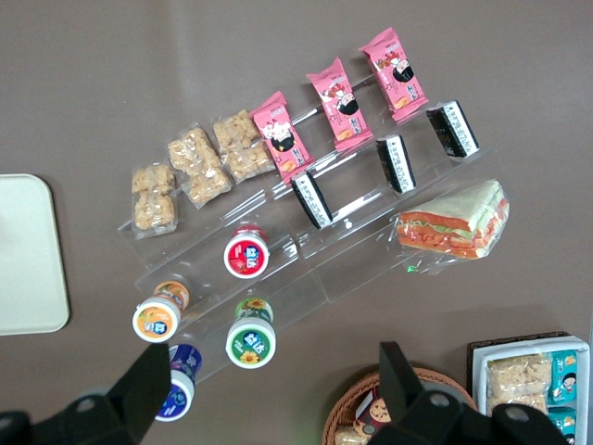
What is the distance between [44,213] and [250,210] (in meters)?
0.334

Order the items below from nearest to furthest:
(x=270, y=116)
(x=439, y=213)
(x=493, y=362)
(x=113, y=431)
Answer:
1. (x=113, y=431)
2. (x=439, y=213)
3. (x=270, y=116)
4. (x=493, y=362)

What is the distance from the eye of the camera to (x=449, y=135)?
0.470m

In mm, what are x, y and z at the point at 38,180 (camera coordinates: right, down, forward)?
(-415, -68, 560)

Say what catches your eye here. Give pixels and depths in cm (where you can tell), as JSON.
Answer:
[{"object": "green gum", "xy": [251, 342], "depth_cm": 39.4}, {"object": "clear stepped stand", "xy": [306, 268]}]

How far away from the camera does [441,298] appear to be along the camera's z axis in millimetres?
656

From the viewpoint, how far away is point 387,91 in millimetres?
520

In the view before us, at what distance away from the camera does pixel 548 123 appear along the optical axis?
0.611 m

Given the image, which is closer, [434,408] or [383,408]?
[434,408]

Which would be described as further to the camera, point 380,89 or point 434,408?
point 380,89

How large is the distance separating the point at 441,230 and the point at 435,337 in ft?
1.154

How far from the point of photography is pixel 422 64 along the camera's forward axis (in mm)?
579

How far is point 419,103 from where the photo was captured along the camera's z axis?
1.761ft

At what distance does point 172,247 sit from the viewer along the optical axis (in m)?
0.597

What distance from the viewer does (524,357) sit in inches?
24.76

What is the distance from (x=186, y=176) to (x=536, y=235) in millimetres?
621

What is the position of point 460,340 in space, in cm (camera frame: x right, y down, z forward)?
(30.3, 22.3, 67.3)

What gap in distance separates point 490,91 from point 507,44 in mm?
77
